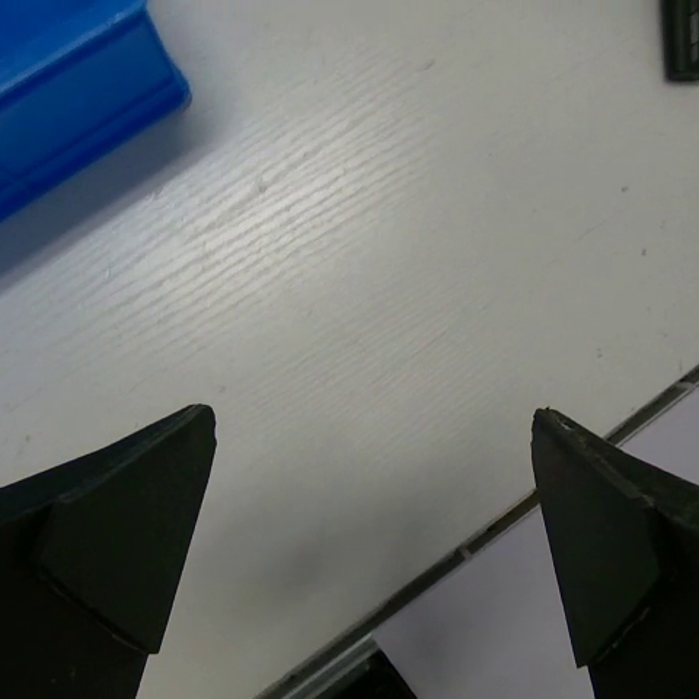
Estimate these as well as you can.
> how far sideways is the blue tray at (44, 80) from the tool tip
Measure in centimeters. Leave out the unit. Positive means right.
-11.5
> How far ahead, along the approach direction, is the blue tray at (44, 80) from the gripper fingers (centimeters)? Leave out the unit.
11.4
